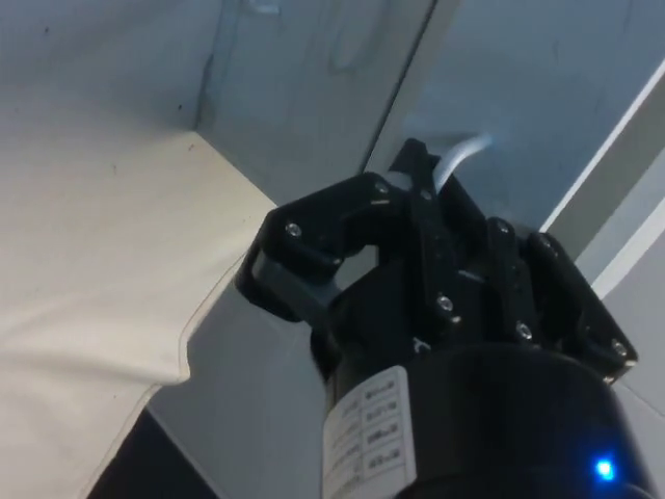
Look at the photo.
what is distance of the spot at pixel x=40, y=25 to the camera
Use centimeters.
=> 40.2
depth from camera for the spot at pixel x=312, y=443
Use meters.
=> 1.412
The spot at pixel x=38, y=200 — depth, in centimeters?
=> 49.6
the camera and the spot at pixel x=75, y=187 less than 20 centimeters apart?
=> No.
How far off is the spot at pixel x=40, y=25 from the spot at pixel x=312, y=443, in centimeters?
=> 116.1
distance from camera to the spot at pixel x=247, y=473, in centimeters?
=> 148.9
